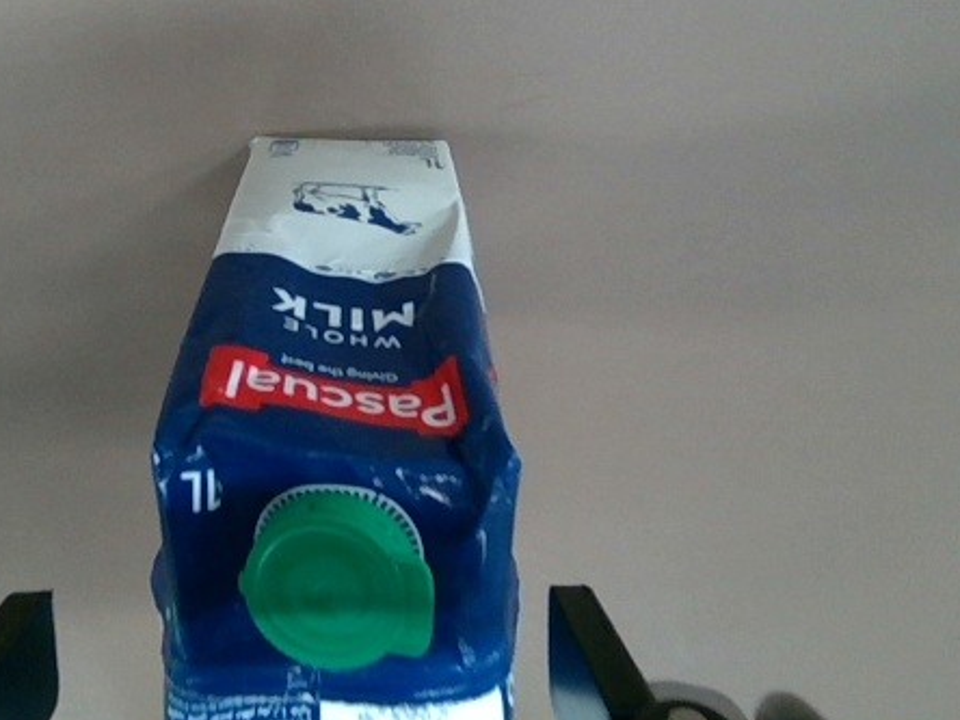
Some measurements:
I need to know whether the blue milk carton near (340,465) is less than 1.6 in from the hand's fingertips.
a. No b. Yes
b
